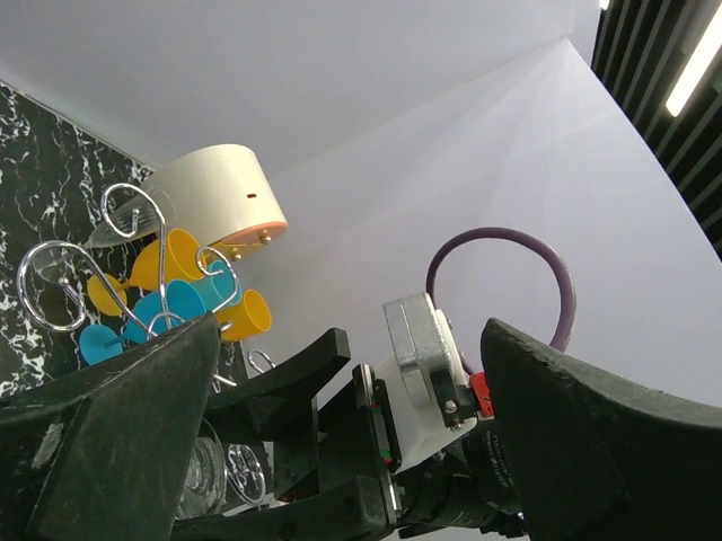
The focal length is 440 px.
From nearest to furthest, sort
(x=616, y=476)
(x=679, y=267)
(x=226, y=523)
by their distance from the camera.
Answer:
(x=616, y=476) < (x=226, y=523) < (x=679, y=267)

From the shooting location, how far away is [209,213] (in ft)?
2.504

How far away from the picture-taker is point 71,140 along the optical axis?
0.777m

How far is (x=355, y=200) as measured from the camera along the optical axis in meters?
1.061

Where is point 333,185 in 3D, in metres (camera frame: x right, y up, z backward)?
(-0.048, 0.219, -1.099)

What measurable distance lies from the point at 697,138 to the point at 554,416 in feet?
11.558

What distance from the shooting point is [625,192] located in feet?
2.736

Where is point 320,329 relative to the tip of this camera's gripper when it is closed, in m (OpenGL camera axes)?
(-0.071, -0.110, -0.867)

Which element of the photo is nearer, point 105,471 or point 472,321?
point 105,471

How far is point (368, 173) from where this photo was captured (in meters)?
1.068

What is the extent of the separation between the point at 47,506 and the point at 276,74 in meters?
0.933

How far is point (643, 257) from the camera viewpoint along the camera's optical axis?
79.7 centimetres

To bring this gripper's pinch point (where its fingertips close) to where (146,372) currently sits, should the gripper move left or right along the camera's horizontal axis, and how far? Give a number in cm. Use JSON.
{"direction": "left", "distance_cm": 4.5}

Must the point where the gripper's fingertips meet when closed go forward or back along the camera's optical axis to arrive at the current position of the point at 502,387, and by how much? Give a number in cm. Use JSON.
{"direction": "back", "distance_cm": 2.1}

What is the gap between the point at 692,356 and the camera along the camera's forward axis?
74.2 cm

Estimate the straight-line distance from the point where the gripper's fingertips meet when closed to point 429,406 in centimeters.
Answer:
7.6

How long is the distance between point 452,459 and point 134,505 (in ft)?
0.673

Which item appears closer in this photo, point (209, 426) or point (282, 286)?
point (209, 426)

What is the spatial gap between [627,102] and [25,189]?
388.6 cm

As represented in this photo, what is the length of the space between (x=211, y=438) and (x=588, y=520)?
0.721 ft

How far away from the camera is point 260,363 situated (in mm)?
1039

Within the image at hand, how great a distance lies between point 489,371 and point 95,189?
83.7 centimetres

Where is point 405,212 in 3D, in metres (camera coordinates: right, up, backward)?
(0.119, 0.138, -1.001)

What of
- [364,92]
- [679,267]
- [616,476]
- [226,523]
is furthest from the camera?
[364,92]

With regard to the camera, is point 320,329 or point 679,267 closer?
point 679,267

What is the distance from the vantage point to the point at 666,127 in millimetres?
2998

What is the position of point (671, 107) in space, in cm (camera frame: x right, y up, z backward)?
(210.9, 109.8, -288.5)
